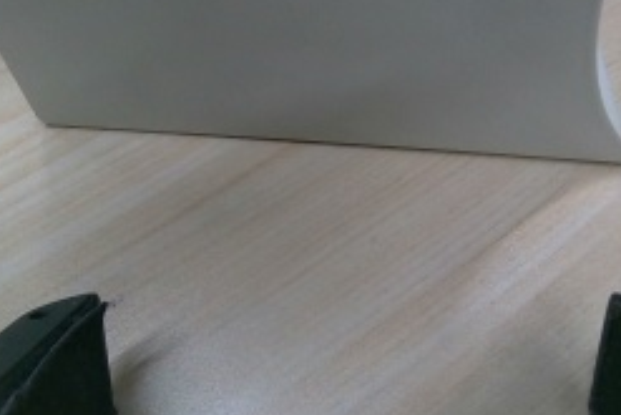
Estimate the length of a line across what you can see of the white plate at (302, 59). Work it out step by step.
Physical size ≈ 12.8 cm
Opposite edges: (13, 74), (599, 74)
Apparent size = 599 - 13 = 586 px
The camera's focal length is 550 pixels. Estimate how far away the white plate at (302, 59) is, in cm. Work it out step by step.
Depth = focal length · physical size / apparent size = 550 · 12.8 / 586 = 12.0 cm
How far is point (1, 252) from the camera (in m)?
0.120
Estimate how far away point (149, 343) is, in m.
0.110
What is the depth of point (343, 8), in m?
0.104
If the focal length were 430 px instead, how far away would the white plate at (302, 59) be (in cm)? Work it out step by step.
Depth = focal length · physical size / apparent size = 430 · 12.8 / 586 = 9.4 cm
